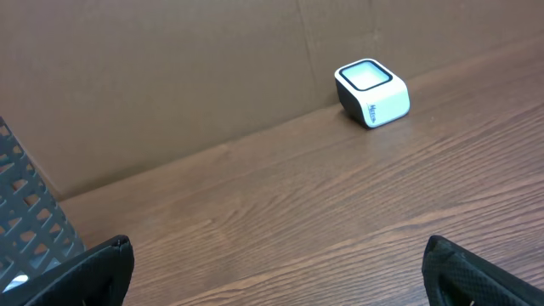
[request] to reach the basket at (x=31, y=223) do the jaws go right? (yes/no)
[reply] no
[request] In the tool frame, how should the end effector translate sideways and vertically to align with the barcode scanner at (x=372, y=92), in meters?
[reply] 0.170 meters right and 0.041 meters down
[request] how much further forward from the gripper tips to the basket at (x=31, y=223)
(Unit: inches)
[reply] 5.8 inches
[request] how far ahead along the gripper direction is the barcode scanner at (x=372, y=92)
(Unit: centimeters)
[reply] 40.1 centimeters
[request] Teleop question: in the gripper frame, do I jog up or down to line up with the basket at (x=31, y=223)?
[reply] down
